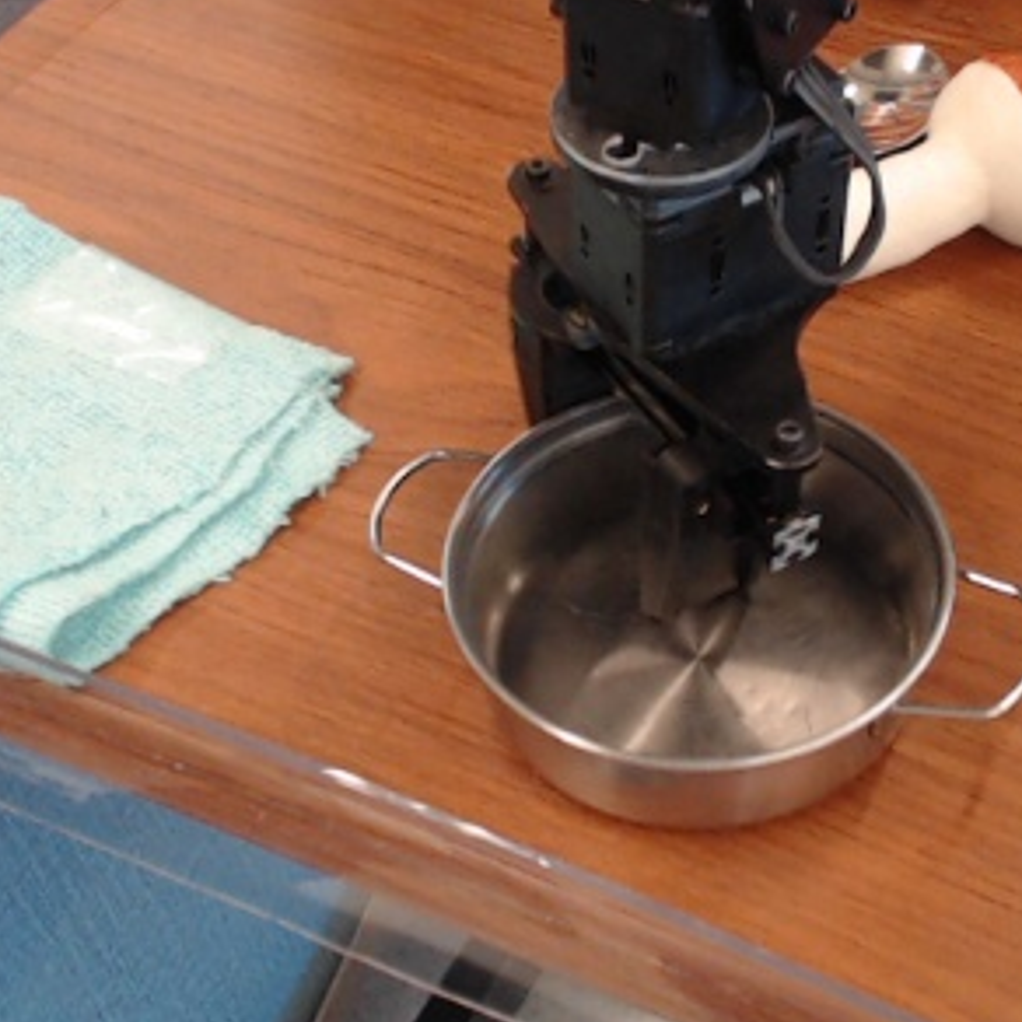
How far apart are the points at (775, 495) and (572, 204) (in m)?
0.081
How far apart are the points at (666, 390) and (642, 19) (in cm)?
8.9
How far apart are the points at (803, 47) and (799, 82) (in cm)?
2.0
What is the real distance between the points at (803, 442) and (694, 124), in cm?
6.2
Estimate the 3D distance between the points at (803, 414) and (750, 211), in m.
0.039
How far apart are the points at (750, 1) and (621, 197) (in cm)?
5.2
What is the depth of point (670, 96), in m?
0.368
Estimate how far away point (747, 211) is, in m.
0.395
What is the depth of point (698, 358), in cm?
40.5
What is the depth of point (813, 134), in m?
0.392
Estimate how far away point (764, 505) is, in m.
0.402
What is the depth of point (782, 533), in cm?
40.1
